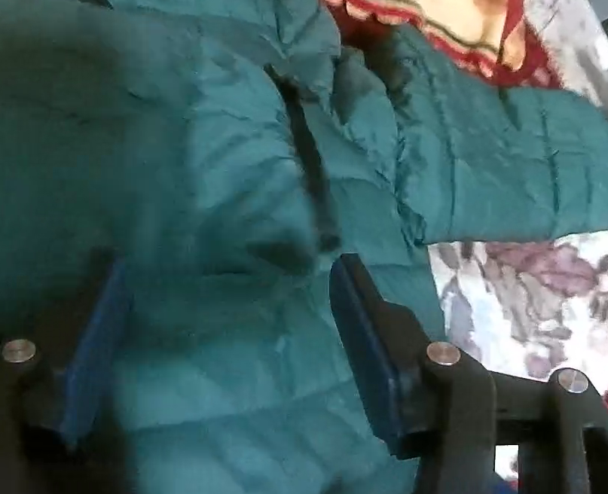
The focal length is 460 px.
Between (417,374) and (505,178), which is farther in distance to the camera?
(505,178)

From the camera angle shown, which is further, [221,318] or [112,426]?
[221,318]

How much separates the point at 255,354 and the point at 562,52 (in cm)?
53.7

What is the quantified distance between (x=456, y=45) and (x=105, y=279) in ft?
1.402

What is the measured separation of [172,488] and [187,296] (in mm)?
70

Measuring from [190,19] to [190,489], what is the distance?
0.224 m

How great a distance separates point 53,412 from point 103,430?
0.072 meters

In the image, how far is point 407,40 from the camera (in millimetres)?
308

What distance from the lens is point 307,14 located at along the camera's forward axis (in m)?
0.275

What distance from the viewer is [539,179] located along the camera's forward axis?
0.378 m

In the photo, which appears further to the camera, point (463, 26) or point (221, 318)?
point (463, 26)

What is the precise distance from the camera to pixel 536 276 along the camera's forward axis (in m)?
0.411

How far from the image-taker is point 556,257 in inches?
16.07

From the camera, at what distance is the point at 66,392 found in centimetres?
7.0

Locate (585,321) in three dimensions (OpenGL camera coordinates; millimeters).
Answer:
(278, -86, -397)

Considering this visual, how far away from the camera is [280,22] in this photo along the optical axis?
0.859 ft

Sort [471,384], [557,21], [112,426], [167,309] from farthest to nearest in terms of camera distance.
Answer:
[557,21] > [167,309] > [112,426] > [471,384]

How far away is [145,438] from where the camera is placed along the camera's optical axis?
0.447 ft

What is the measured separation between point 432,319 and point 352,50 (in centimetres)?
19.3

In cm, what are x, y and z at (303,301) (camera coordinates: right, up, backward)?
(0.0, -2.4, -20.0)

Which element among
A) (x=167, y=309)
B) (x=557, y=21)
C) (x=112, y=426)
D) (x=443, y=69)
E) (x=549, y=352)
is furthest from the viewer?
(x=557, y=21)

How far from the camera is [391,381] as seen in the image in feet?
0.268

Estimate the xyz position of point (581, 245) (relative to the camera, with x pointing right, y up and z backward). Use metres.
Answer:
(0.276, -0.012, -0.404)
